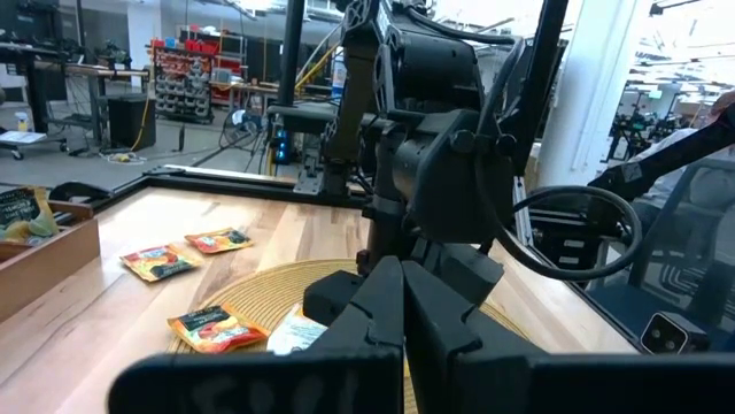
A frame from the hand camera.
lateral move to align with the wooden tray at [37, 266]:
34.3 centimetres left
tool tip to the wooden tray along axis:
22.8 centimetres
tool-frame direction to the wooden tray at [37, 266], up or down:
down
